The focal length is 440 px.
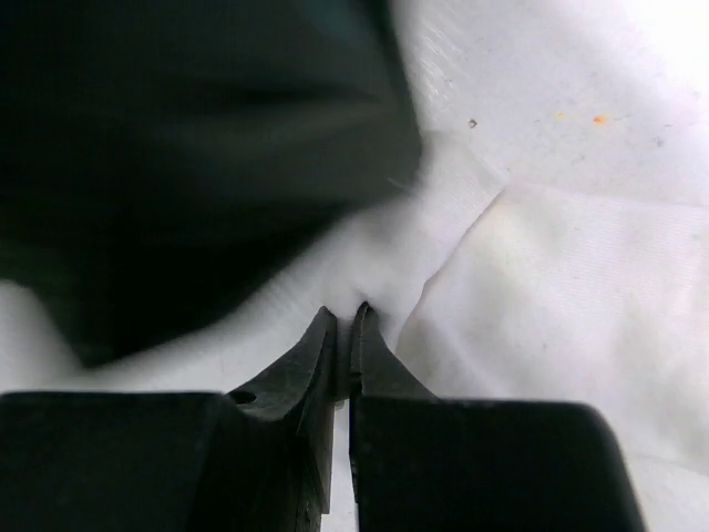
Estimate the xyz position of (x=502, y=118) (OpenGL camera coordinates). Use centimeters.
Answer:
(4.8, 5.0, -15.0)

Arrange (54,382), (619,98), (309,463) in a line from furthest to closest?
(54,382), (619,98), (309,463)

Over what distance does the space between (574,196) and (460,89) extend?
0.055 metres

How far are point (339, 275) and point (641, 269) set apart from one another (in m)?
0.107

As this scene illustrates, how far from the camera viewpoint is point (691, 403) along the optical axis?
0.509ft

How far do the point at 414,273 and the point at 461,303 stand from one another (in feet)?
0.066

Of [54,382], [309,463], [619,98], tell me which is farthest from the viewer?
[54,382]

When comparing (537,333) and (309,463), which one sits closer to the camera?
(309,463)

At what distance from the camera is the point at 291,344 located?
0.537ft

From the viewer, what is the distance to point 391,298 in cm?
15.6

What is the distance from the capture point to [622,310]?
15.3 centimetres

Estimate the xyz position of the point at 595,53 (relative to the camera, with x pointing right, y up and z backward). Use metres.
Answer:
(0.079, 0.071, -0.146)

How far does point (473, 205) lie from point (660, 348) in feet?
0.276

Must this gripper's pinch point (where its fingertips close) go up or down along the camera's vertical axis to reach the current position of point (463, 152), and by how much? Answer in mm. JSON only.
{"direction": "up", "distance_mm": 57}

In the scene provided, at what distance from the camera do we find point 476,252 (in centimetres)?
15.5

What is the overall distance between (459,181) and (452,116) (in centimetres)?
2.2

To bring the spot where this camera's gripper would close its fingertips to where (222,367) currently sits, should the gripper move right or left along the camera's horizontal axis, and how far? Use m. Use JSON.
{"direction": "left", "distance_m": 0.049}

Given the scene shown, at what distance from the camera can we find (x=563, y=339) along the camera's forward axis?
0.511 ft

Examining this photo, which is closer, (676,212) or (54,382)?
(676,212)

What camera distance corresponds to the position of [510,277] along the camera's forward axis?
0.508 feet

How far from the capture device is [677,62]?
0.145 meters

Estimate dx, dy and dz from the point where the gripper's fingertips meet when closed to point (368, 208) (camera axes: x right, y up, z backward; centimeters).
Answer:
(0.7, 3.8, -1.0)

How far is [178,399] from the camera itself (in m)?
0.034

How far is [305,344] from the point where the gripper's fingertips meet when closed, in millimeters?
44

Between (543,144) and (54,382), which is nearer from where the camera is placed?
(543,144)

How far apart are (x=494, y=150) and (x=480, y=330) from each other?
0.064 m

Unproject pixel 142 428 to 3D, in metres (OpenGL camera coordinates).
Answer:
(-0.017, -0.012, -0.032)
